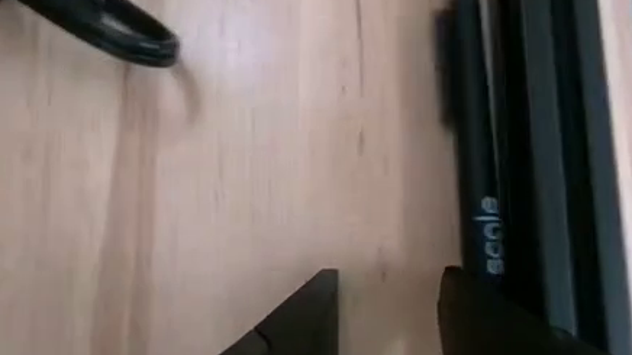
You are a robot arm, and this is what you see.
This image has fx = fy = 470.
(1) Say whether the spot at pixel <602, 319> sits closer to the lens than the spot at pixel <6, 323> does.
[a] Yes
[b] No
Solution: [a]
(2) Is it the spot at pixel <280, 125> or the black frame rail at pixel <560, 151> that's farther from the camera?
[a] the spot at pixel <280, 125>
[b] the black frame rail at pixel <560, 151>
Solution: [a]
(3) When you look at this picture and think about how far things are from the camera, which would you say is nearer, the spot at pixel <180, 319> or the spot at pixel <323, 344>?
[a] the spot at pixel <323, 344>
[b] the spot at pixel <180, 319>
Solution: [a]
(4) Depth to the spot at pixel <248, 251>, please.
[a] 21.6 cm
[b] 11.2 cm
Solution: [b]
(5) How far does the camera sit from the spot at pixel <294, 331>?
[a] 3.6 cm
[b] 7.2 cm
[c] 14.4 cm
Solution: [b]
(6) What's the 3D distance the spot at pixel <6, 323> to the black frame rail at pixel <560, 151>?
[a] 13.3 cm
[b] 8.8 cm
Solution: [a]
